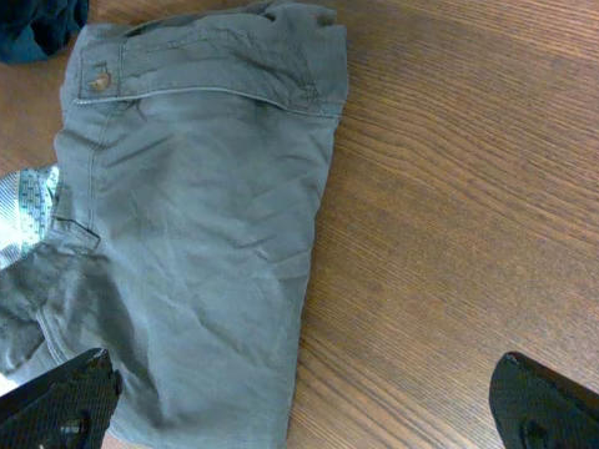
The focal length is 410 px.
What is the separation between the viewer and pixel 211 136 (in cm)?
25.9

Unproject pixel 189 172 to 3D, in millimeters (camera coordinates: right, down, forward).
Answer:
(-72, -34, 263)

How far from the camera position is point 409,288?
0.883 feet

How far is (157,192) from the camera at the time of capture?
274 millimetres

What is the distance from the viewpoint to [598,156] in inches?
9.27

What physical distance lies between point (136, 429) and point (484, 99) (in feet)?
1.016

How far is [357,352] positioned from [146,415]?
144mm

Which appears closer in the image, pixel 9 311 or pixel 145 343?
pixel 145 343

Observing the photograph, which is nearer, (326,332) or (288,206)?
(288,206)

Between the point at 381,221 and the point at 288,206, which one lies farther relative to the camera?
the point at 381,221

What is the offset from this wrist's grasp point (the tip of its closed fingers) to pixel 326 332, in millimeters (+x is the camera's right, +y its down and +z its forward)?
(18, 42, 193)

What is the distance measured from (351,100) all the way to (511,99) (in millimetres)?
105

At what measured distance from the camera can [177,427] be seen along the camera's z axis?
257 mm

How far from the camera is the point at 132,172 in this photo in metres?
0.285

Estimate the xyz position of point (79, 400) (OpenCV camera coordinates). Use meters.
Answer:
(-0.044, 0.035, 0.080)

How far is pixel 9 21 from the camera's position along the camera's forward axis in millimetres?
393

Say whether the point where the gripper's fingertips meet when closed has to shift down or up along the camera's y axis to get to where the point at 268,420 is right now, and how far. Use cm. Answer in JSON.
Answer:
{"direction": "down", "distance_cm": 9.0}

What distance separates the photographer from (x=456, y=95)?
0.875ft

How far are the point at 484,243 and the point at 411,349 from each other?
0.275ft

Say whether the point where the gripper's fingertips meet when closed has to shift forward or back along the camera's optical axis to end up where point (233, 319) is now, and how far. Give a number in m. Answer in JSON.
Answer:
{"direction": "forward", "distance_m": 0.163}

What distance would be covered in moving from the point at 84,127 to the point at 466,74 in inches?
10.71

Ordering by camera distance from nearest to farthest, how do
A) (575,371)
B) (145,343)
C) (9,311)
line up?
(575,371)
(145,343)
(9,311)

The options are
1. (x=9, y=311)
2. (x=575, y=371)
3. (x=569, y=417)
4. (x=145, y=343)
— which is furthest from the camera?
(x=9, y=311)

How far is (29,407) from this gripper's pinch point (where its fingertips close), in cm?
5.4

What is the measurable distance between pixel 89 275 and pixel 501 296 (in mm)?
290

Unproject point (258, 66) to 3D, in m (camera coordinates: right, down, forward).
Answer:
(-0.026, -0.102, 0.261)

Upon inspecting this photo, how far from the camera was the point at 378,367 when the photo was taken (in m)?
0.273
